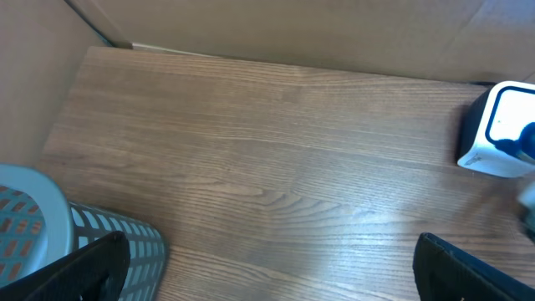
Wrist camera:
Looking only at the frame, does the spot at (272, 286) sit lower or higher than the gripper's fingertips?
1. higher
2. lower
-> 2
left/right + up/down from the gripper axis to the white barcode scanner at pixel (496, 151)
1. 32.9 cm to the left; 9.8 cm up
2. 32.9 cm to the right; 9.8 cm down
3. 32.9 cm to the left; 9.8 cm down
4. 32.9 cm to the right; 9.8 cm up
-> 2
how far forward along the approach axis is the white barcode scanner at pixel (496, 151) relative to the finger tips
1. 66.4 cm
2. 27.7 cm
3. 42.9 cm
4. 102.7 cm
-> 2
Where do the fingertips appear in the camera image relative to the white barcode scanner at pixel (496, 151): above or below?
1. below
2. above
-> 1
